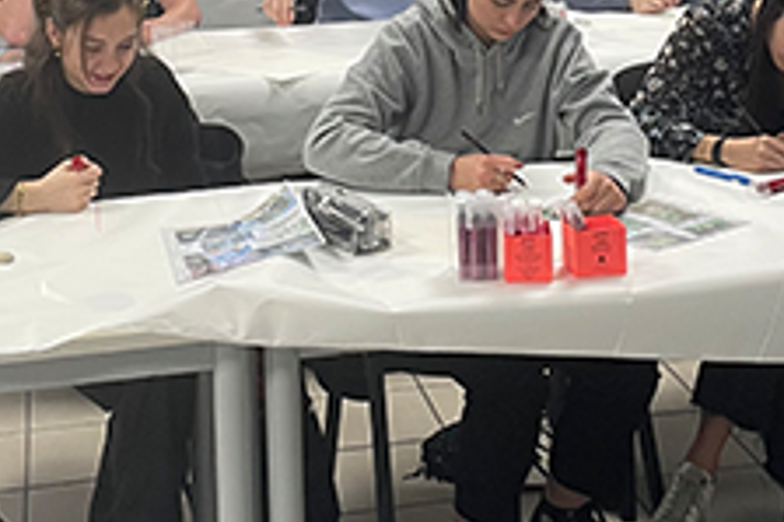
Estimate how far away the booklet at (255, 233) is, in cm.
282.4
